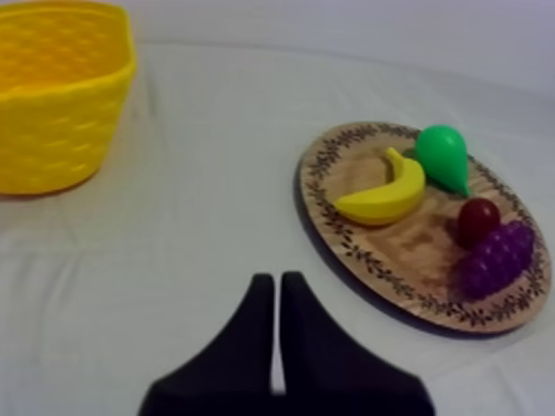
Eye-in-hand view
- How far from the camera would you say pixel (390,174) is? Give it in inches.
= 19.7
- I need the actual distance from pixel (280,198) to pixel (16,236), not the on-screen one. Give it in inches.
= 10.2
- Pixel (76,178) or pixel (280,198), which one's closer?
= pixel (76,178)
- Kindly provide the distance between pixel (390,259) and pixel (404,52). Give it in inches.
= 19.8
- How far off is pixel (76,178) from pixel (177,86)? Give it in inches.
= 9.1
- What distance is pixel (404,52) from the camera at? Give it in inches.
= 29.3
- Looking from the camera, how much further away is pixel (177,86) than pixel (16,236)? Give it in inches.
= 8.8
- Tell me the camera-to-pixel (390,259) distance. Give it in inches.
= 15.8
